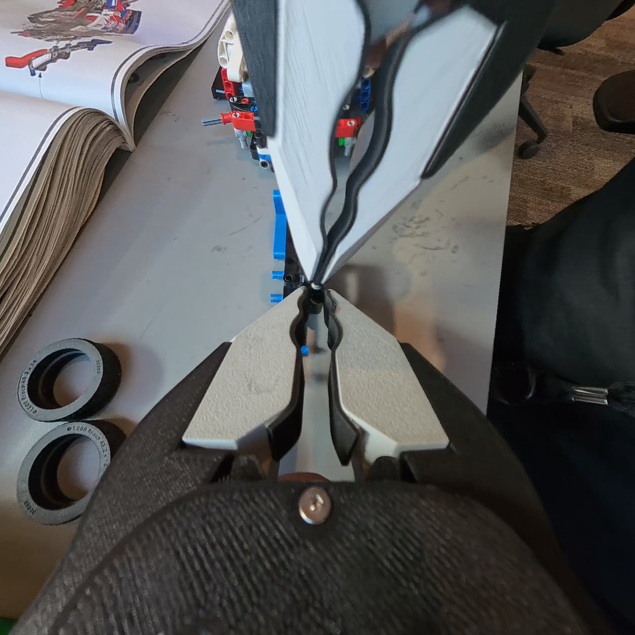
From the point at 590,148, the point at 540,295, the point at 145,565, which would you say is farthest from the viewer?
the point at 590,148

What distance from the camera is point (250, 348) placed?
93 mm

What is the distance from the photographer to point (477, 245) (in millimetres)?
186

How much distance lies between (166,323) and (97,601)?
14.3 centimetres

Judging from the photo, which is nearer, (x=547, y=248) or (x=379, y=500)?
(x=379, y=500)

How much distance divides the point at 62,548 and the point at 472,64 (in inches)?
9.91

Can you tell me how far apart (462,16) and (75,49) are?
0.890 feet

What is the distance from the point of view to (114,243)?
0.18 metres

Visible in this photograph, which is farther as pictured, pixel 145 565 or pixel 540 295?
pixel 540 295

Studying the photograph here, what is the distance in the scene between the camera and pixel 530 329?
7.06 inches

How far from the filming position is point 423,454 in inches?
2.45

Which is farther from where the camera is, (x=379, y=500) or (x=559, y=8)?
(x=559, y=8)

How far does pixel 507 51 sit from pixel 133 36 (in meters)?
0.32

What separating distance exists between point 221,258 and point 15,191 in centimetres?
11.1

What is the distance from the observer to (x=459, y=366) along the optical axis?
0.16 metres

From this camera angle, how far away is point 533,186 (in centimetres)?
106.3

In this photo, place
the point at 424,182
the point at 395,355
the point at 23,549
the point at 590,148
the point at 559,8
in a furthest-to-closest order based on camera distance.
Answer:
the point at 590,148 → the point at 559,8 → the point at 424,182 → the point at 23,549 → the point at 395,355

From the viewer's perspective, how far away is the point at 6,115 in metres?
0.16

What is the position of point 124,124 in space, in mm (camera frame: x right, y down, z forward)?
(-141, -141, 196)

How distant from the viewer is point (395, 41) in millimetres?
83

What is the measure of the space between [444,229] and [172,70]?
10.91 inches

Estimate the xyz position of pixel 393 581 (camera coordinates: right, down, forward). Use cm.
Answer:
(1.2, 4.0, 4.1)

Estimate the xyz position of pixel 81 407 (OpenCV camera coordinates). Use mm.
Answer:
(-117, 45, 134)
